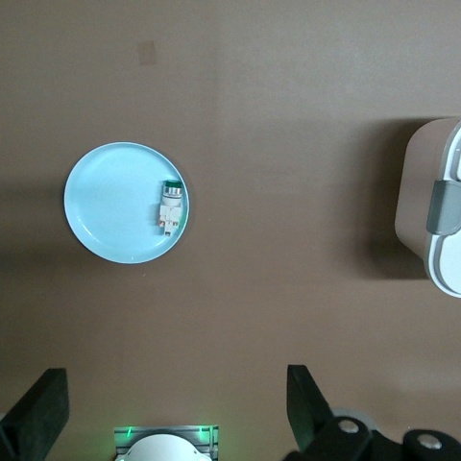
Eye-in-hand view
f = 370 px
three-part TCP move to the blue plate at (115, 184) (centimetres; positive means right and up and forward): (-12.1, 10.1, 40.5)
